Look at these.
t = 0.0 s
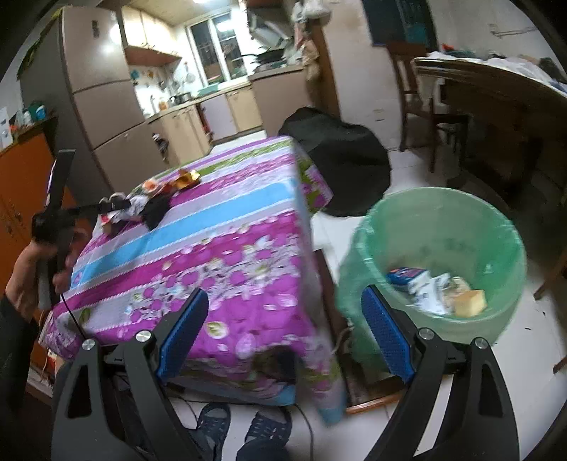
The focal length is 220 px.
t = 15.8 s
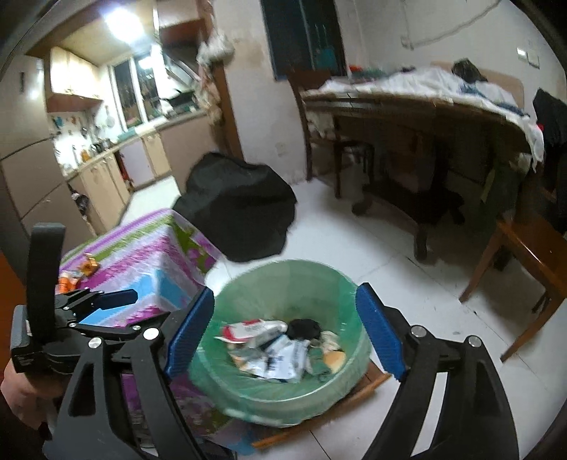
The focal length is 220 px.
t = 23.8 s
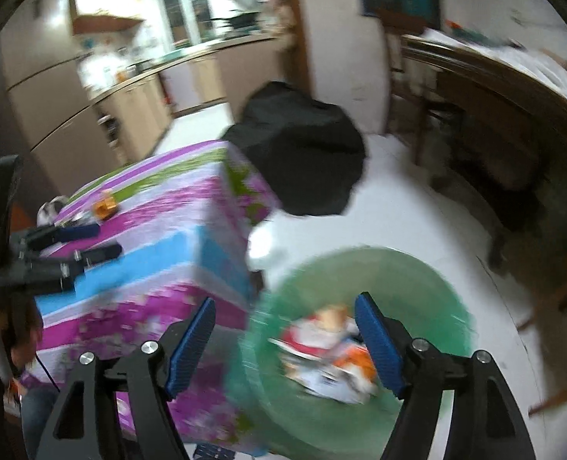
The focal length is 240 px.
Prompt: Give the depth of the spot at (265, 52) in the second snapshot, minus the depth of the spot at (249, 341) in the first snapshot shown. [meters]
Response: 0.99 m

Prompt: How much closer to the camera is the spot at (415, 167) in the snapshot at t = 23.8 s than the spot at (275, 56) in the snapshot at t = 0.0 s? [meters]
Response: 0.50 m

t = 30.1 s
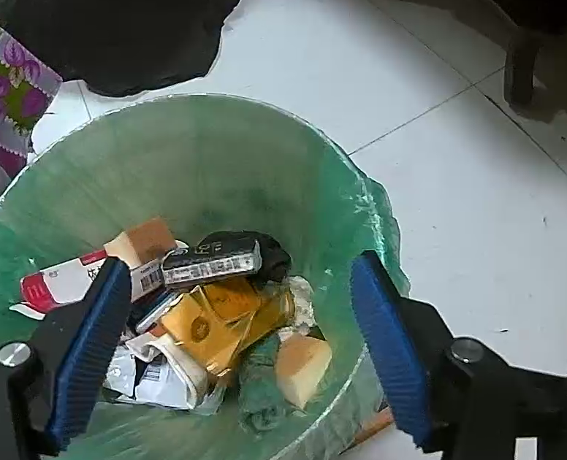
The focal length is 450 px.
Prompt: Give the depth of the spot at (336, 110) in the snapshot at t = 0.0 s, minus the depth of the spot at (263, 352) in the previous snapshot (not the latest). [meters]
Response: 1.13 m

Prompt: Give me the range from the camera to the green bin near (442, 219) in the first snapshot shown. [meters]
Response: 0.29 m

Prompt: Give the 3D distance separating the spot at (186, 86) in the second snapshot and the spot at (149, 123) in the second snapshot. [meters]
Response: 1.23 m

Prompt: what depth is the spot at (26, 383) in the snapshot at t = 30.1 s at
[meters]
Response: 0.07 m

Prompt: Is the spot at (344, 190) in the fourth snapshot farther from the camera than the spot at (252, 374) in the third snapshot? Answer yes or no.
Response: Yes

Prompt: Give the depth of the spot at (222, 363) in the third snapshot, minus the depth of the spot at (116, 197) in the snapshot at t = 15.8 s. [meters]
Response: -1.62 m

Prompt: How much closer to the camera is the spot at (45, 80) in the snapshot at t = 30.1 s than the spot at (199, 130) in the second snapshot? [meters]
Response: 0.96 m

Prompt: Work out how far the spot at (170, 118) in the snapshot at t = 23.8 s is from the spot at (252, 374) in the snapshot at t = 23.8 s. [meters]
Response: 3.09 m

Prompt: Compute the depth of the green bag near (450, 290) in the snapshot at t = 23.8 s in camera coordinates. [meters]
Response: 0.21 m

